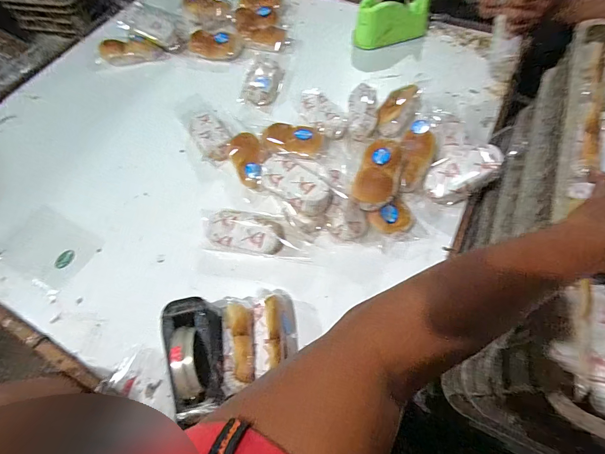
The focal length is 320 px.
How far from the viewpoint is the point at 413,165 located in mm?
611

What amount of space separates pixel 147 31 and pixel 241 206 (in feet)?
2.100

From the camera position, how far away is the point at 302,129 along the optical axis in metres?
0.684

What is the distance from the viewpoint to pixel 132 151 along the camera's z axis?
0.754 metres

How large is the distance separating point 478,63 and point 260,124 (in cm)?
61.4

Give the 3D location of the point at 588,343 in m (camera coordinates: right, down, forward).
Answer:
(0.272, 0.111, 0.300)

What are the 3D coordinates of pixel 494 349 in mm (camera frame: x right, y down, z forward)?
(219, 139, 360)

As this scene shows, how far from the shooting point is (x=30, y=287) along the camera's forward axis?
2.065ft

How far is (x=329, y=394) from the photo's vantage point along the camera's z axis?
16.9 cm

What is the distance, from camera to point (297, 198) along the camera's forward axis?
0.554 metres

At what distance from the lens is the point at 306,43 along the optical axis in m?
0.952

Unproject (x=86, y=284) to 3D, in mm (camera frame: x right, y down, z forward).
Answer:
(-423, 112, 619)

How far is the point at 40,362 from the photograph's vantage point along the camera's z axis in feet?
1.789

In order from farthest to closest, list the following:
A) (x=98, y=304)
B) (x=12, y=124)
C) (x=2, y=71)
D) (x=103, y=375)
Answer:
(x=2, y=71) > (x=12, y=124) > (x=98, y=304) > (x=103, y=375)

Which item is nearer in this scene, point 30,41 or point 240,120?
point 240,120

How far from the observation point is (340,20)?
40.10 inches

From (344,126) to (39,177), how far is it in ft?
2.349

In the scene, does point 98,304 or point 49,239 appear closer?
point 98,304

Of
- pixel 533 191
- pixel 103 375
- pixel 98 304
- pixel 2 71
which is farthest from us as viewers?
pixel 2 71

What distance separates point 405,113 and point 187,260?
0.551 m

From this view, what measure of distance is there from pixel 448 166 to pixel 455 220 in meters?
0.106

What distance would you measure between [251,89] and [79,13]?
4.428ft

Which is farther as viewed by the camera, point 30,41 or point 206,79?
point 30,41
